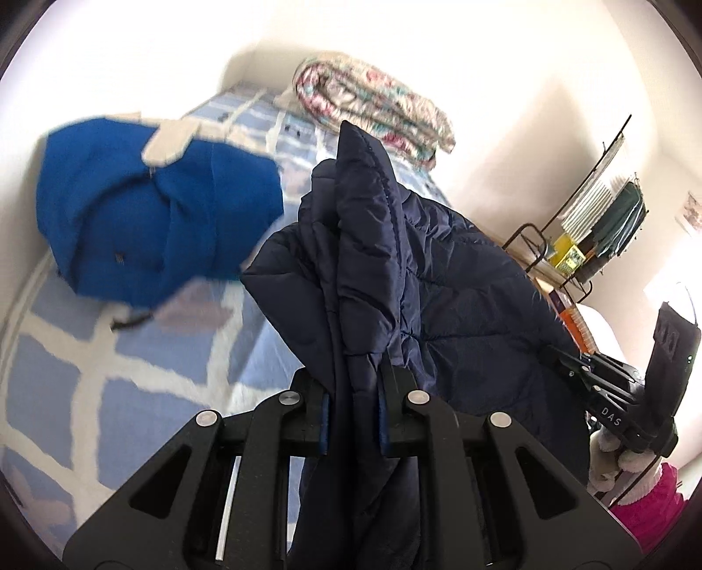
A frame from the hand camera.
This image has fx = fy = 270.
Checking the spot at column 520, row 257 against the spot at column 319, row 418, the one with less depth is the spot at column 319, row 418.
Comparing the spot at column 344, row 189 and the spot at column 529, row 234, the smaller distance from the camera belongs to the spot at column 344, row 189.
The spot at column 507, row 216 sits 1.92m from the camera.
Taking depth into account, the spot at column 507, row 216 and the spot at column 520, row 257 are 0.45m apart.
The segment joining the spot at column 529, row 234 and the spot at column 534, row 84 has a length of 1.26m.
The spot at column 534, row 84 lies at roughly 1.15m from the camera.
